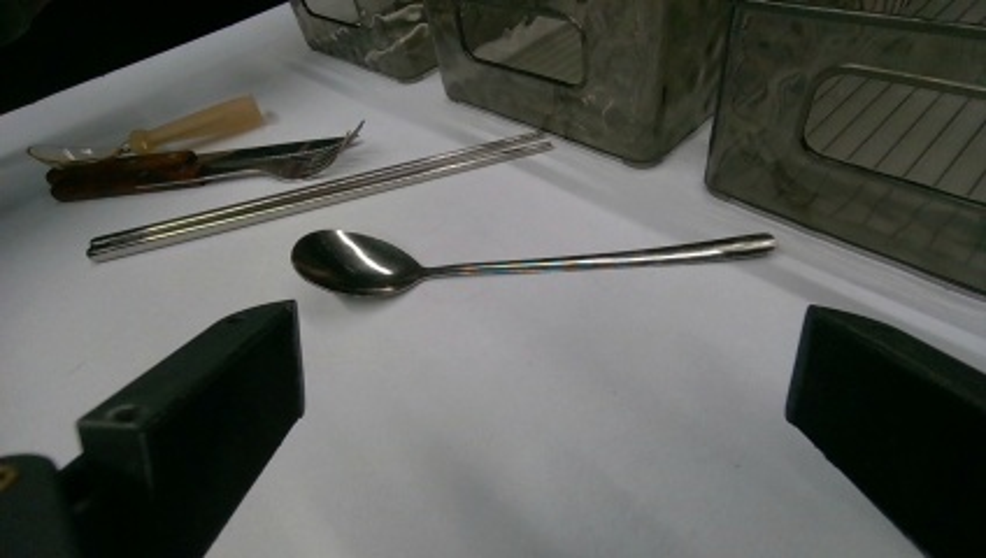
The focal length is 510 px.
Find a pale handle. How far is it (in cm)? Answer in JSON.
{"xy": [231, 117], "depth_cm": 32.6}
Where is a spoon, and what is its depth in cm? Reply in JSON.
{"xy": [343, 261], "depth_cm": 19.8}
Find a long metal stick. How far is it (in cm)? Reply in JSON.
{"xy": [117, 245], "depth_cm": 25.7}
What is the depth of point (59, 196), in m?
0.299
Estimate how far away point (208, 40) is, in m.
0.487
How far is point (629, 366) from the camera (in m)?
0.161
